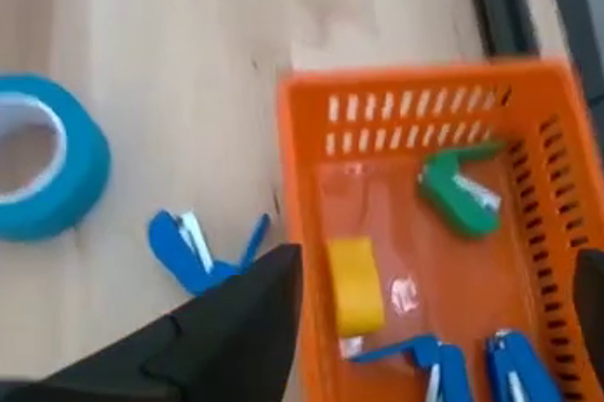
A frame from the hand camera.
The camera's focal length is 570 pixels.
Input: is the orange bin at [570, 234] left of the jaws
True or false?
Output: false
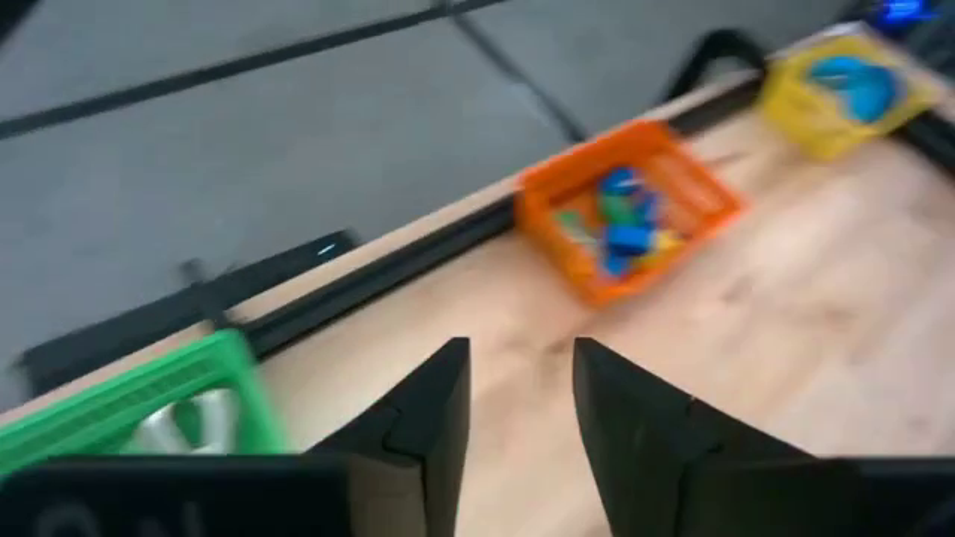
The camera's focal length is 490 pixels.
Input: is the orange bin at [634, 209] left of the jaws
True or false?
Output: false
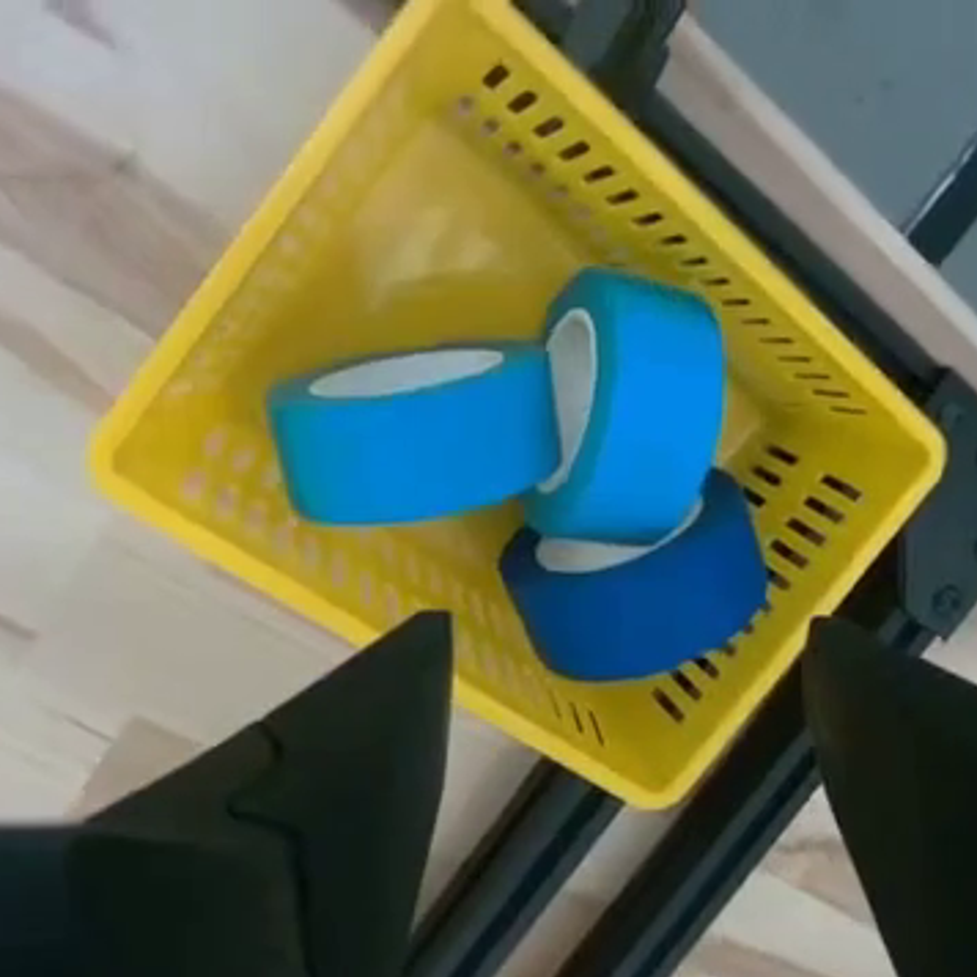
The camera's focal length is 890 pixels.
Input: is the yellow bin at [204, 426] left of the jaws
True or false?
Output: true
